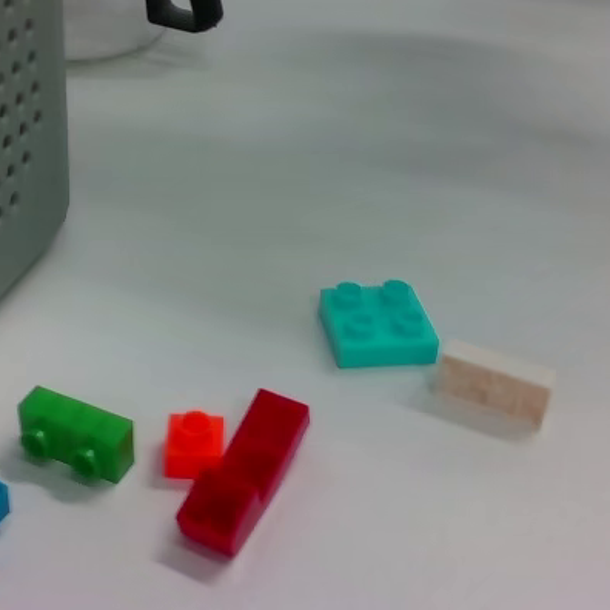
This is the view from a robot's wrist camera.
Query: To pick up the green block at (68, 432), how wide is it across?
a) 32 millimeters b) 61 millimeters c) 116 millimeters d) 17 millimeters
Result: d
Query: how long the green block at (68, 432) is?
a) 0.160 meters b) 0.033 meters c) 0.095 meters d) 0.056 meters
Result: b
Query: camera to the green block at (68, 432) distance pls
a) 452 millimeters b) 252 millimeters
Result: b
